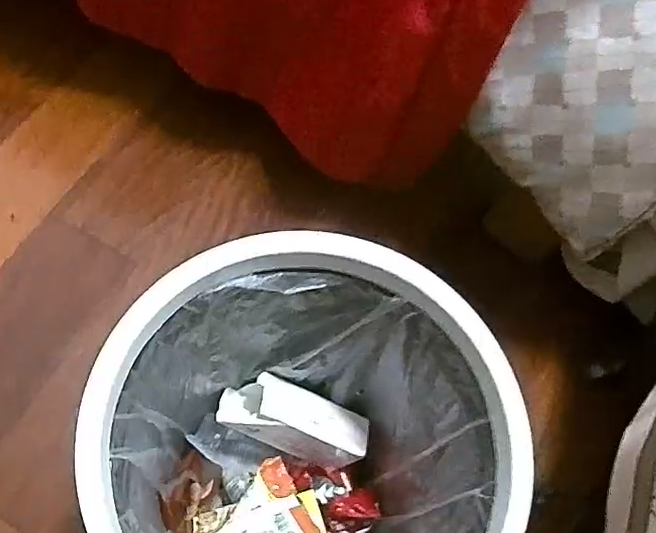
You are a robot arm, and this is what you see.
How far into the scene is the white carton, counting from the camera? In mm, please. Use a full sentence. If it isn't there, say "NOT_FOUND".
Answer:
Relative to the camera, the white carton sits at a depth of 457 millimeters.
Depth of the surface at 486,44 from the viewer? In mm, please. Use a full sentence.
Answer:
In this image, the depth of the surface at 486,44 is roughly 477 millimeters.
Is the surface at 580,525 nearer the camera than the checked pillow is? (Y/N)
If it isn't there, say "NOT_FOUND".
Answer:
N
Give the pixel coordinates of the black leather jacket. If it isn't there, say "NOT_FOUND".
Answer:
NOT_FOUND
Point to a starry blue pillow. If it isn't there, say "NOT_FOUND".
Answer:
NOT_FOUND
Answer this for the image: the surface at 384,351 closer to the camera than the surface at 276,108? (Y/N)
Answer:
Y
